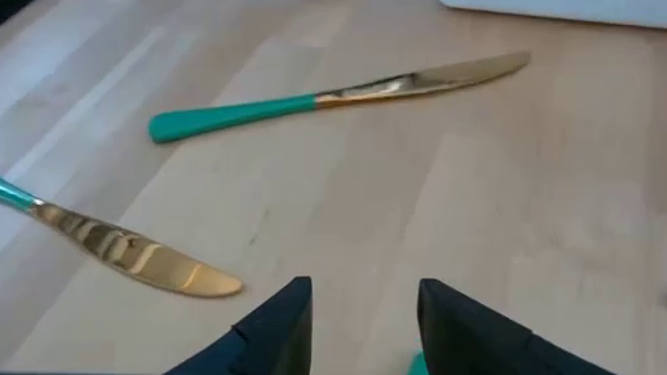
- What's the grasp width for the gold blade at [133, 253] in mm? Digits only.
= 21
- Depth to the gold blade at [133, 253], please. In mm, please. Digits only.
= 209
